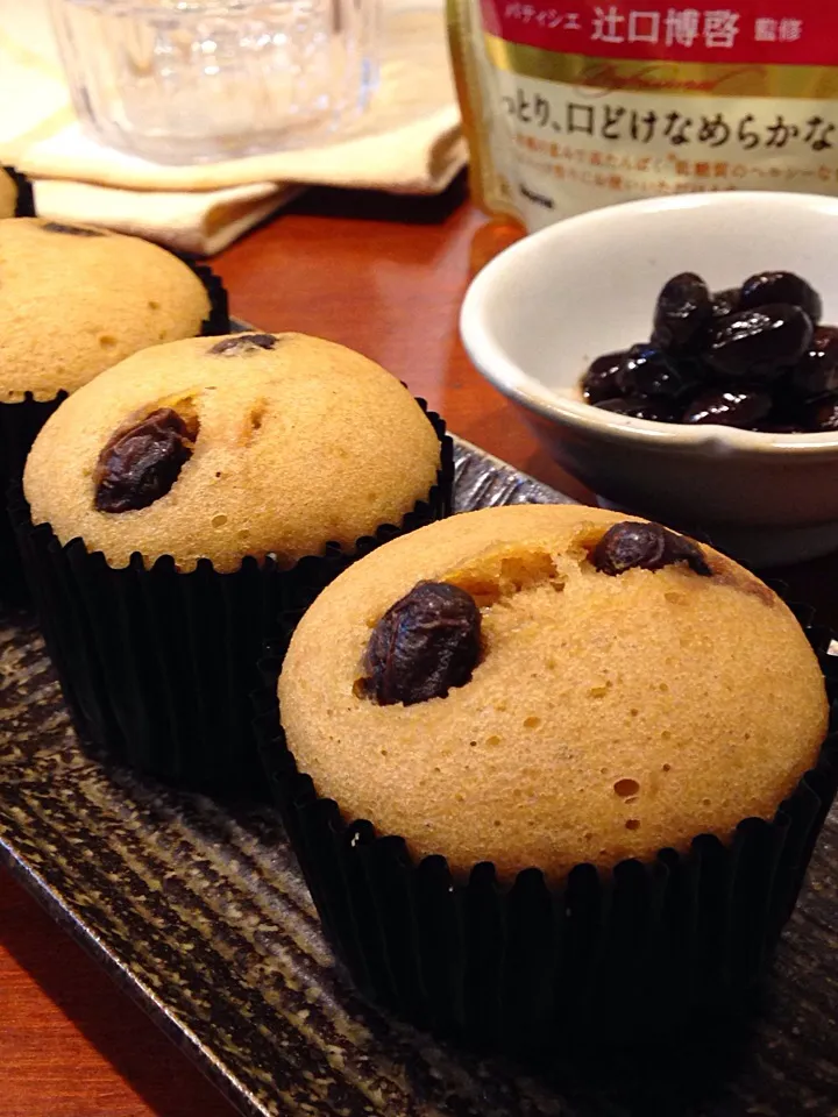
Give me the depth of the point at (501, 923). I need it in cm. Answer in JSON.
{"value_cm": 20.0}
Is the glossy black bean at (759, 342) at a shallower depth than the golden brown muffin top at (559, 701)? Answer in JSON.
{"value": false}
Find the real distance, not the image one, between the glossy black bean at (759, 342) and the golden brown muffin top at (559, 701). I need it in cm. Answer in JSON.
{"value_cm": 8.8}
